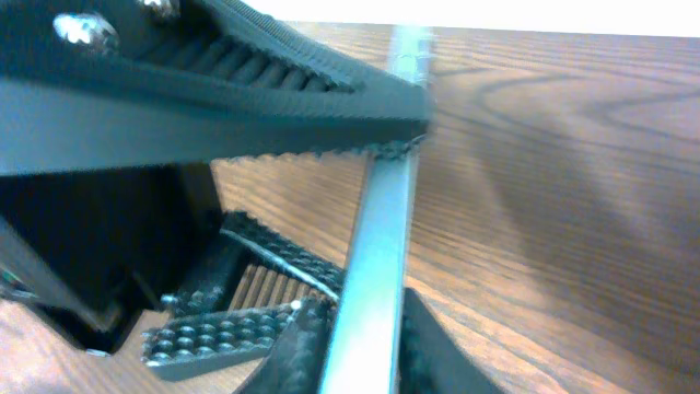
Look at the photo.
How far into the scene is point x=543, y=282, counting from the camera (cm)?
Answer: 26.9 centimeters
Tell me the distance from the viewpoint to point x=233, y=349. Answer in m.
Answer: 0.115 meters
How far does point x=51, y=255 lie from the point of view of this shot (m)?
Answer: 0.073 meters
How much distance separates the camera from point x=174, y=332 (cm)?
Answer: 11.6 centimeters
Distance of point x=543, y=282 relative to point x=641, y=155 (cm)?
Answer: 14.1 centimeters
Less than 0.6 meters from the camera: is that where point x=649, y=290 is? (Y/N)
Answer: Y
